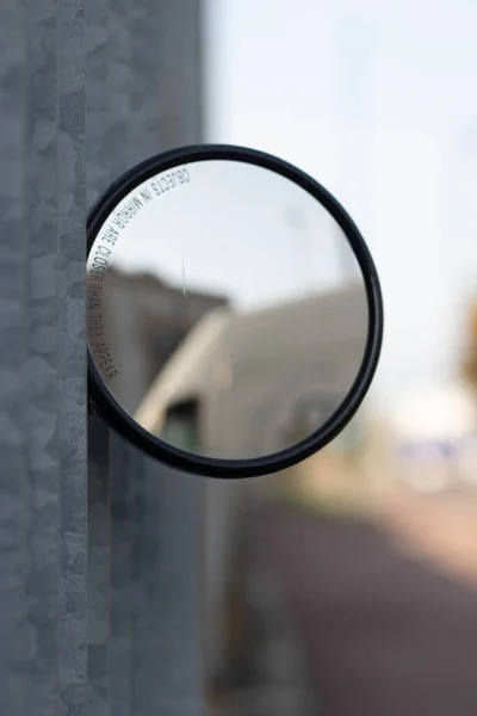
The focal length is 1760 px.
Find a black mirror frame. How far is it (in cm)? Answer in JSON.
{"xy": [359, 383], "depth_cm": 40.7}
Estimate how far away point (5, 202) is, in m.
0.36
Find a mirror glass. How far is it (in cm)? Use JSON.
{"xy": [225, 309], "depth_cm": 48.4}
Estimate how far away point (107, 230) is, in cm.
39.8
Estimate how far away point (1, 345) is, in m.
0.36
